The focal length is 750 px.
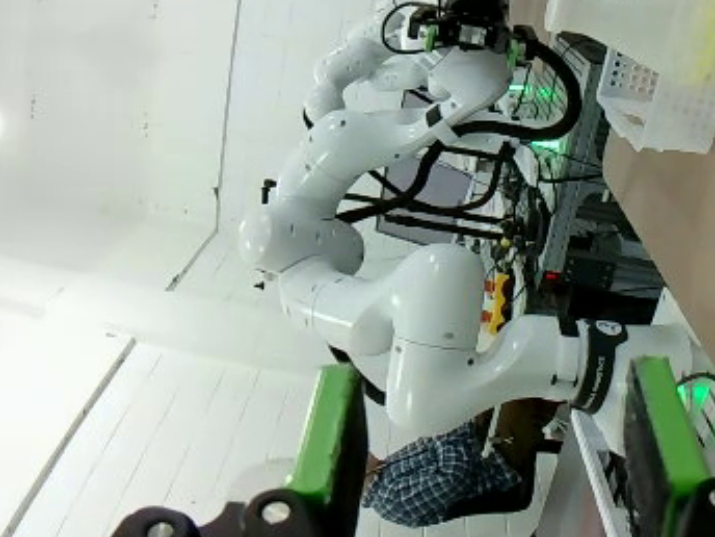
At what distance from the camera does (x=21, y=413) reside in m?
3.335

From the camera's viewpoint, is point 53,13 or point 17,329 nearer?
point 17,329

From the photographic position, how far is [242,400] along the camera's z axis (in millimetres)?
3662

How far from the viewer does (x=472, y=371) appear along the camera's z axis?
3.091 feet

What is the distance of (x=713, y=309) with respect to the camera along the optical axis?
2.011ft

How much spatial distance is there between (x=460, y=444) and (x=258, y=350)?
181.2 centimetres

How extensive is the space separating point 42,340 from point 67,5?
2084 mm

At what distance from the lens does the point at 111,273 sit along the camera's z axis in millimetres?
4444

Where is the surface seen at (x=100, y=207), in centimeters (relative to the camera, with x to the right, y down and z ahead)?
(-178.1, -39.3, 501.2)

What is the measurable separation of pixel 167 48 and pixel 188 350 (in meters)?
1.862

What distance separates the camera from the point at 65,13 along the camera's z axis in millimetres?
4374

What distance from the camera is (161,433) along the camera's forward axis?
339.8cm

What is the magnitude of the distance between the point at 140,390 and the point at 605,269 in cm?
242.8

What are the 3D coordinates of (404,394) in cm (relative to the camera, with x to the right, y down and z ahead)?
(5.7, 16.1, 95.6)

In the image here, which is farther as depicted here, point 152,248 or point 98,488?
point 152,248

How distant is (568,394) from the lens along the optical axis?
0.946 meters

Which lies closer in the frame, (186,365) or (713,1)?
(713,1)

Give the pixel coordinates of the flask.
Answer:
(630, 13)
